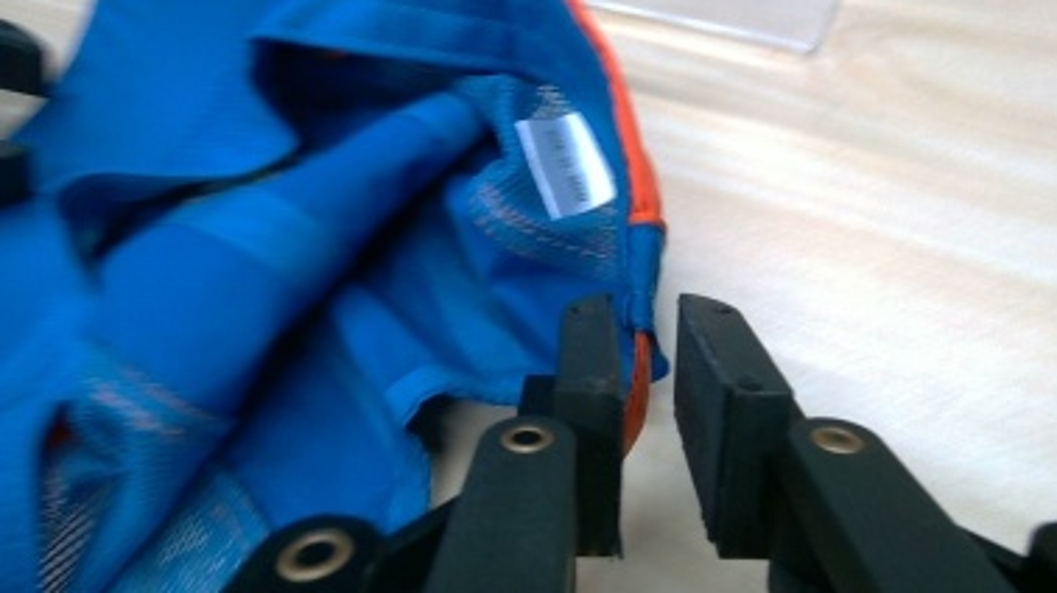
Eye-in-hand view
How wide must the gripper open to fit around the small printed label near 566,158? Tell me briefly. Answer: The width across the small printed label near 566,158 works out to 1.7 centimeters.
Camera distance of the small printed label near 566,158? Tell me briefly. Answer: Along the camera's viewing axis, the small printed label near 566,158 is 14.4 centimeters out.
